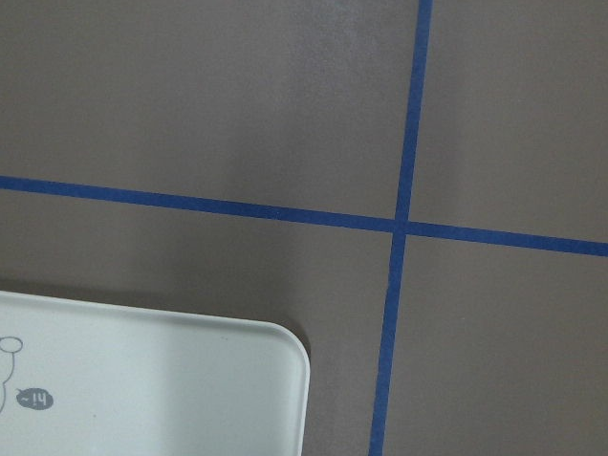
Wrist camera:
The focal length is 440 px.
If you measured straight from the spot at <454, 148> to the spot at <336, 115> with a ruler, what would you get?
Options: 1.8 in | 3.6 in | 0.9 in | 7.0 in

3.6 in

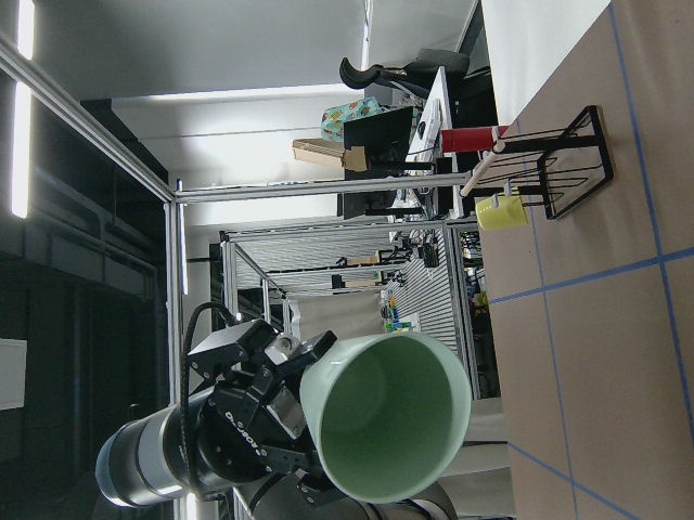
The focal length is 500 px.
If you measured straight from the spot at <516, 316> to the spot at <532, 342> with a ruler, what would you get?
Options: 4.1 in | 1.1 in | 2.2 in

4.1 in

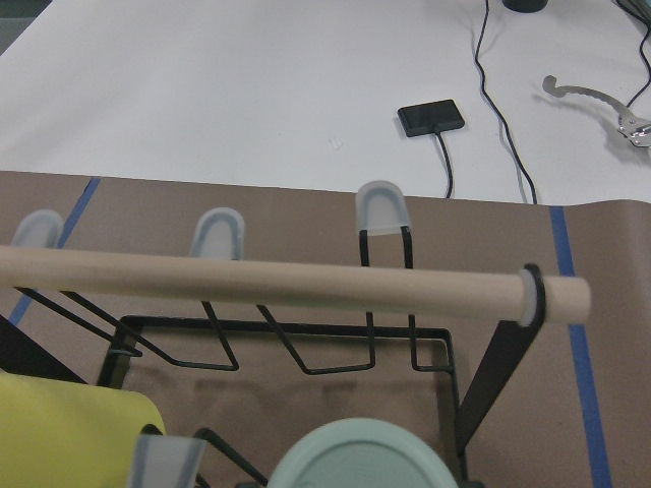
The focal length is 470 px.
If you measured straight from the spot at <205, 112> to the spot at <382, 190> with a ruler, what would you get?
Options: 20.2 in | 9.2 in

20.2 in

